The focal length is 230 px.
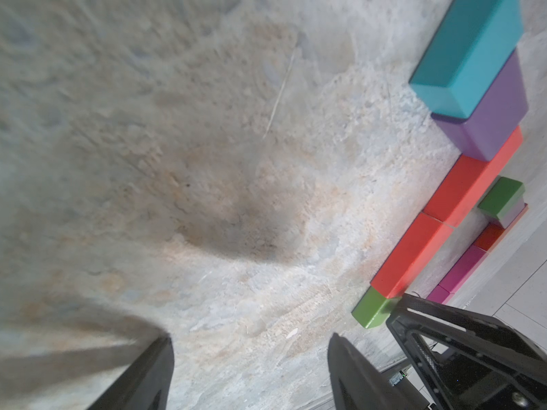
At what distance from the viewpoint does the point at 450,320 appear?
174 mm

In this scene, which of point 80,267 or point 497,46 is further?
point 497,46

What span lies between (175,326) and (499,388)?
0.200 m

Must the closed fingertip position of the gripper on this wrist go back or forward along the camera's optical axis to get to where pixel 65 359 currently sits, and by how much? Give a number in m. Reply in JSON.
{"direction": "back", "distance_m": 0.029}

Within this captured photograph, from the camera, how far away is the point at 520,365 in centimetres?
14.4

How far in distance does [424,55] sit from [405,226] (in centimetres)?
10.1

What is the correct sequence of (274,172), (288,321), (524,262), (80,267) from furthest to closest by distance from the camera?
(524,262), (288,321), (274,172), (80,267)

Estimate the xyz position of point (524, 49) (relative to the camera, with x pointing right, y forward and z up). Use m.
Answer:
(0.127, 0.134, 0.074)

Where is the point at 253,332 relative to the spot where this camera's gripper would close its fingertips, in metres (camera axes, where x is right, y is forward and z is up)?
(-0.002, 0.026, -0.010)

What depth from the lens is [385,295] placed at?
0.557 ft

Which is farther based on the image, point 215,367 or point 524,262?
point 524,262

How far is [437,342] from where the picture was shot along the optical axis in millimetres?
171

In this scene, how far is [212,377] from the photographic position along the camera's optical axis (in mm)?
116

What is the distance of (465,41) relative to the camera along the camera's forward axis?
0.083 metres

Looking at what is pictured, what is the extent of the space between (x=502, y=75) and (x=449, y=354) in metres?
0.163

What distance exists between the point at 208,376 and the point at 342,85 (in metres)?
0.138

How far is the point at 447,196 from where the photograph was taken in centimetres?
15.6

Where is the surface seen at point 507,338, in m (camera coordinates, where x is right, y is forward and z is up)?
(0.149, 0.159, -0.080)

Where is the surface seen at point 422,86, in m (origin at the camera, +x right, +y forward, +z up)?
(0.055, 0.093, 0.041)

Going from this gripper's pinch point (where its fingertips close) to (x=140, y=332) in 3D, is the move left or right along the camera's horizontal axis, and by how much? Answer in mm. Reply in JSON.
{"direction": "left", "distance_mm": 39}

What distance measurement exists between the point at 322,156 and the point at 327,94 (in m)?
0.020

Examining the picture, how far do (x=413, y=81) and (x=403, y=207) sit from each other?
74 mm

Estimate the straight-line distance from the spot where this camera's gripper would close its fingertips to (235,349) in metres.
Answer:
0.031

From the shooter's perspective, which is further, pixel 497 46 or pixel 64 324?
pixel 497 46

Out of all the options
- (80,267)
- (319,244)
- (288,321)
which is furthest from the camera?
(288,321)

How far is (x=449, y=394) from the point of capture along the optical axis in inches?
6.37

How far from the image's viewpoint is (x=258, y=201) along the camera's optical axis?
8.0 centimetres
